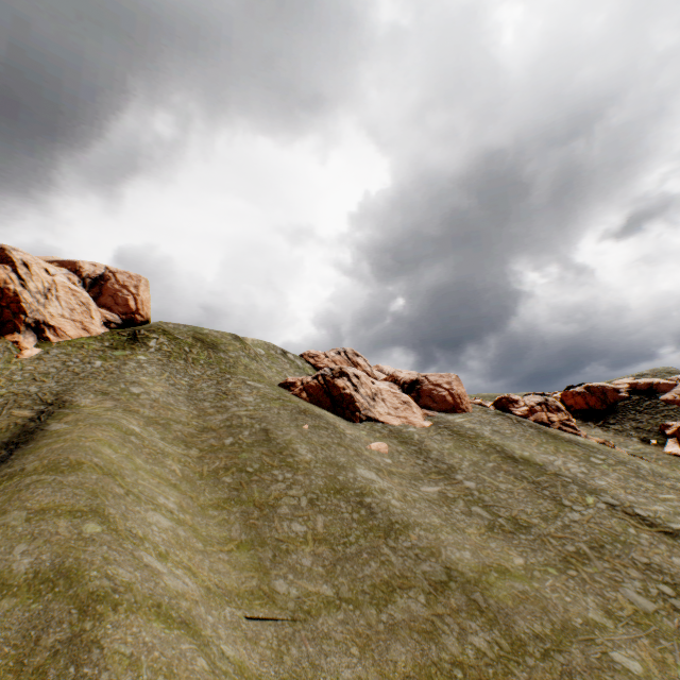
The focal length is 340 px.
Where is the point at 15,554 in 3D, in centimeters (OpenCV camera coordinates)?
(-940, 620, 984)

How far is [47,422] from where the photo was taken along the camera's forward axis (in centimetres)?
2122

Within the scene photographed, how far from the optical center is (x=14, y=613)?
838 centimetres

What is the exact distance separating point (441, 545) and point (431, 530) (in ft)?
3.64

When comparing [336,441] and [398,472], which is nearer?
[398,472]

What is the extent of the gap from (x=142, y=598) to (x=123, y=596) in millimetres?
614

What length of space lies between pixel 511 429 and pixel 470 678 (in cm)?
2950

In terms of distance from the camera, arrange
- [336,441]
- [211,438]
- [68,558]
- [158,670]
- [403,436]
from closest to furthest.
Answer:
1. [158,670]
2. [68,558]
3. [211,438]
4. [336,441]
5. [403,436]

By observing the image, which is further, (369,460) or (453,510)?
(369,460)

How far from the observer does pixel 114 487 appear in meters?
14.4

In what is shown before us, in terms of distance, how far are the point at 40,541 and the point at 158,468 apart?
8872mm

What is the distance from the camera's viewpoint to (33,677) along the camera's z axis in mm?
7434

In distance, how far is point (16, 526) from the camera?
427 inches

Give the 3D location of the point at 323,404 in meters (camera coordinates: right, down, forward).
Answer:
(-1.90, 7.43, 39.28)

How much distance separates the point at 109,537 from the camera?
37.3 feet

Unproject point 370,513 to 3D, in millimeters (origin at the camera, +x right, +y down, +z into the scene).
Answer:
(1788, 10259, 20078)

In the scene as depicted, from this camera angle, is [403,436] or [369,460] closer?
[369,460]

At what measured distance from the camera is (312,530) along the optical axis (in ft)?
59.7

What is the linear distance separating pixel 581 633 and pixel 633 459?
27251mm

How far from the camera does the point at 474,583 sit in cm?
1642

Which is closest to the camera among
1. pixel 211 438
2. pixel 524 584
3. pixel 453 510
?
pixel 524 584

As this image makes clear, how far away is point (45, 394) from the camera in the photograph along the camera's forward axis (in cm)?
2648

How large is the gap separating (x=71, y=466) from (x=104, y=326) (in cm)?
3573
